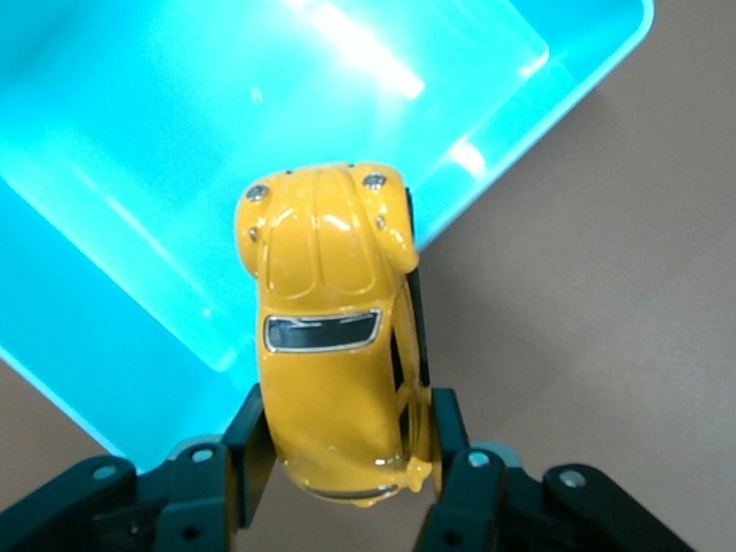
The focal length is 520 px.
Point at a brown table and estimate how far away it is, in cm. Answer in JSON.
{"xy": [649, 352], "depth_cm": 34.7}
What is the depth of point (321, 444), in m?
0.133
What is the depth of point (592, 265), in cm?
33.6
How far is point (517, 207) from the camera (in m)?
0.329
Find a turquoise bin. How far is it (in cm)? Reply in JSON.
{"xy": [62, 352], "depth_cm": 27.4}
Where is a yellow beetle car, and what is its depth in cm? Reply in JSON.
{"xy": [329, 338], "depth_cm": 12.6}
